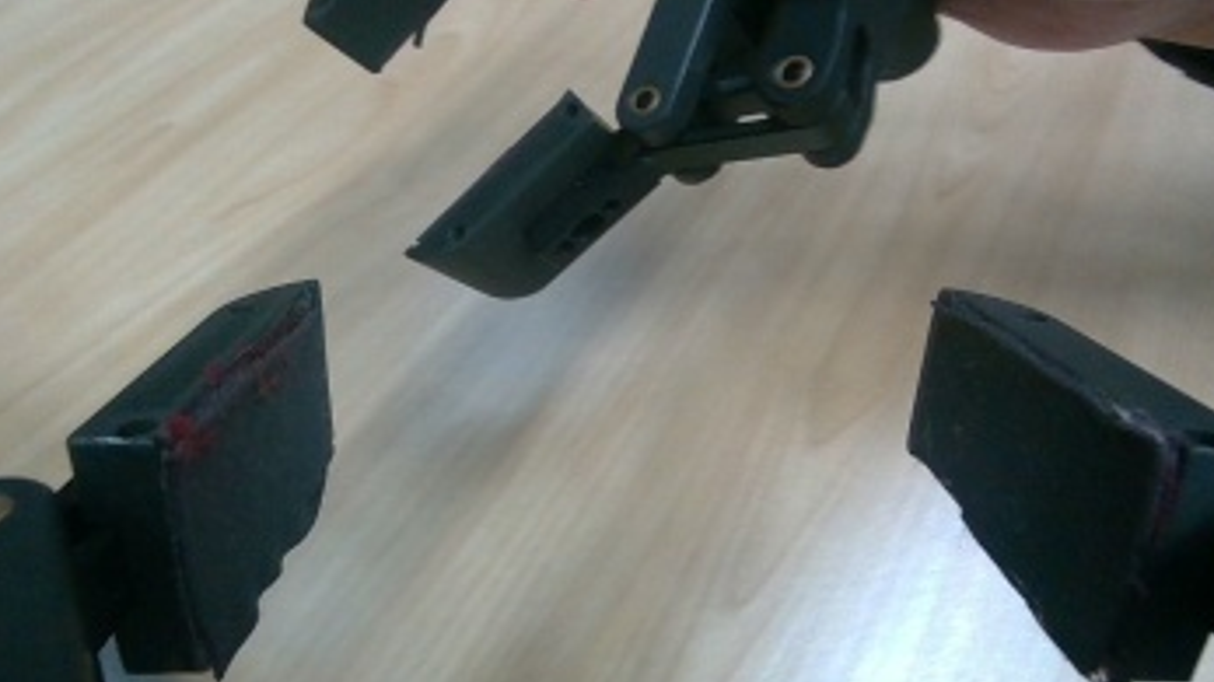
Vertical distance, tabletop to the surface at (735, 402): 0.0 cm
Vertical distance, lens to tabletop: 21.9 cm
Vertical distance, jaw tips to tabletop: 12.2 cm
